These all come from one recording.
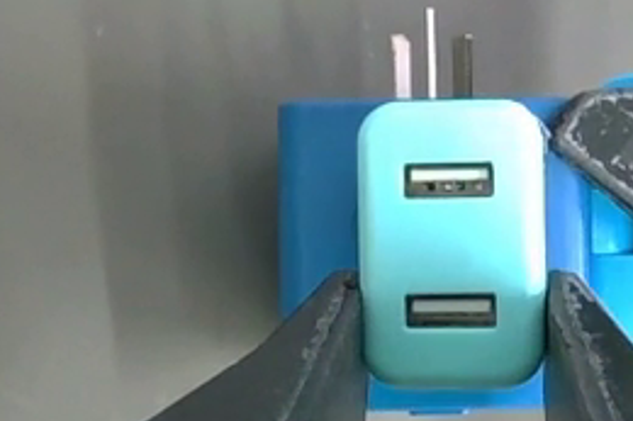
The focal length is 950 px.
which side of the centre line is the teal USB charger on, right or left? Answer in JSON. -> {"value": "right"}
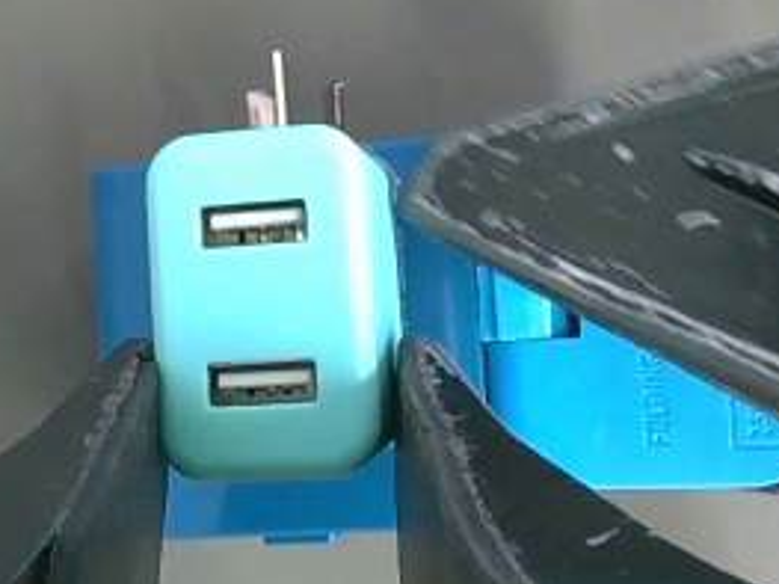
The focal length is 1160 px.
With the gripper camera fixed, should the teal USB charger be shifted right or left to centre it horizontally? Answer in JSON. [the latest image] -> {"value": "right"}
